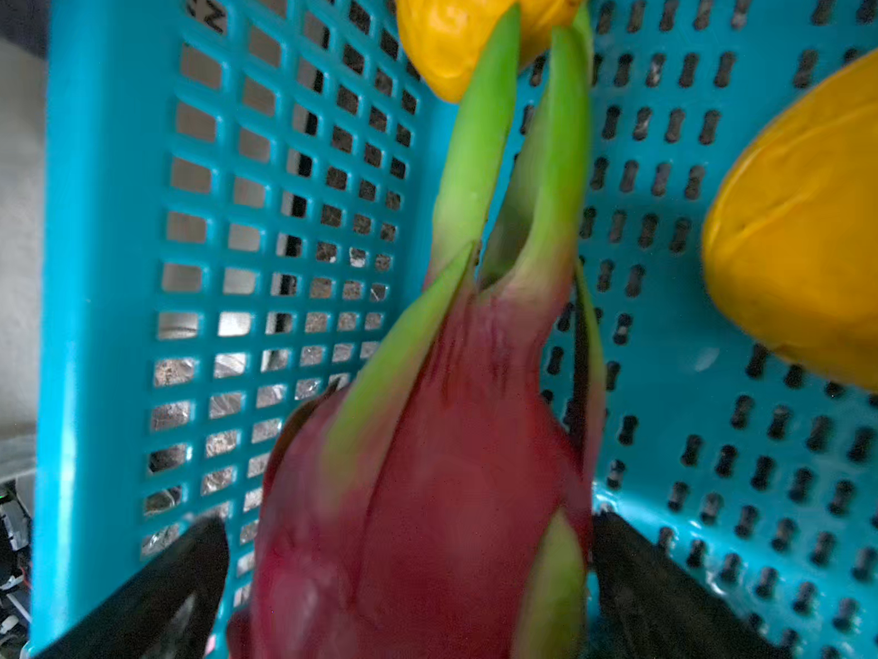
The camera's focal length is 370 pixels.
If the dragon fruit at (422,543) were turned to face away from the yellow fruit at (823,230), which way would it face in the image, left or right?
Answer:
left
Which appears later when sweeping across the photo from left to right, the yellow fruit at (823,230) or the dragon fruit at (422,543)?
Answer:
the yellow fruit
